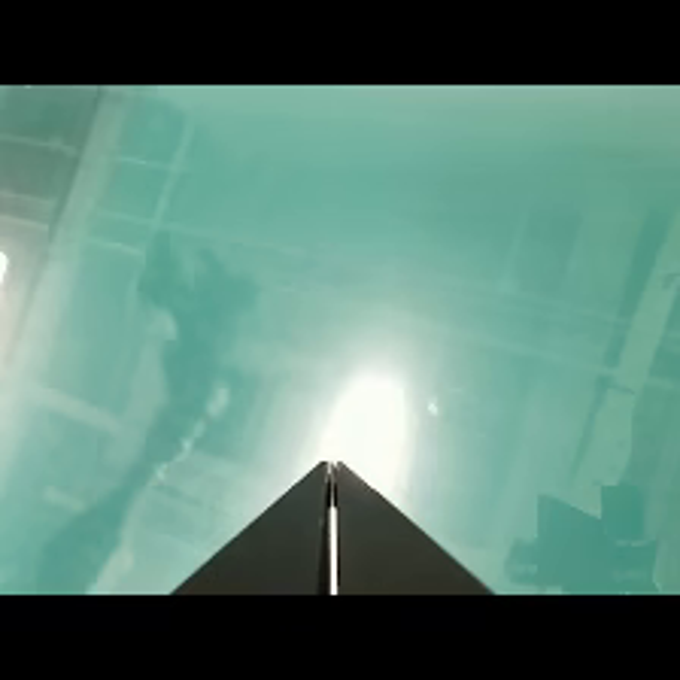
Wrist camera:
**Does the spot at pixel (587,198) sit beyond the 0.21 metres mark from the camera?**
yes

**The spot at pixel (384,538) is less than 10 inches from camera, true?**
yes

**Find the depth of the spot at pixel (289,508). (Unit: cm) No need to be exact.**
14 centimetres

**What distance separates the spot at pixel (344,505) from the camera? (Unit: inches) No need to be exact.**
6 inches

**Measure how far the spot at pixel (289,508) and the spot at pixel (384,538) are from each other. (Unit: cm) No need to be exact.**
2 centimetres

